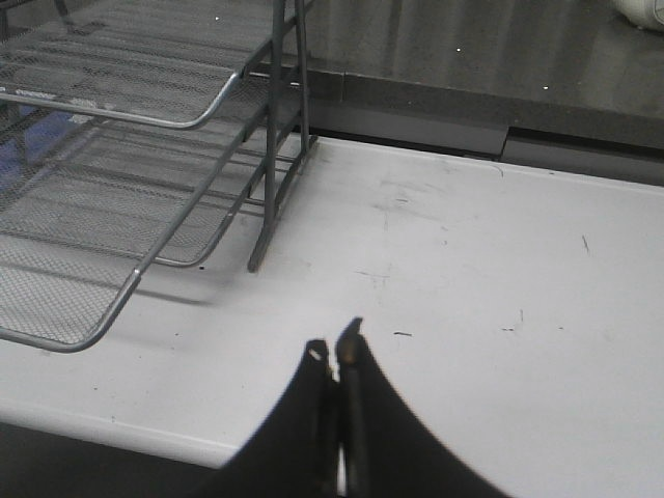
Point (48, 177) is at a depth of 22.2 inches.
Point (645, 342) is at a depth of 18.1 inches.
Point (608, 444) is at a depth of 14.8 inches.
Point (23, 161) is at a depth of 21.8 inches.
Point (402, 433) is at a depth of 3.0 inches.
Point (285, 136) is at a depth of 23.2 inches.
